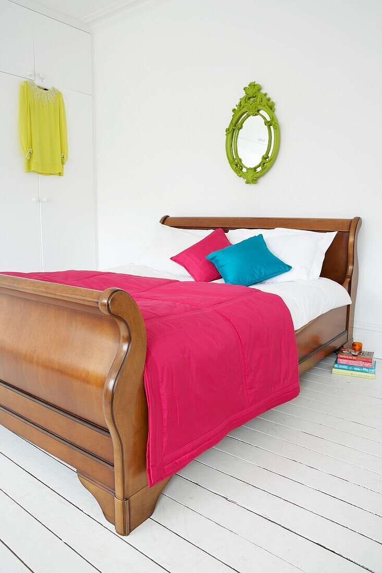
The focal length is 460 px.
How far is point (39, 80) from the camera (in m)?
4.234
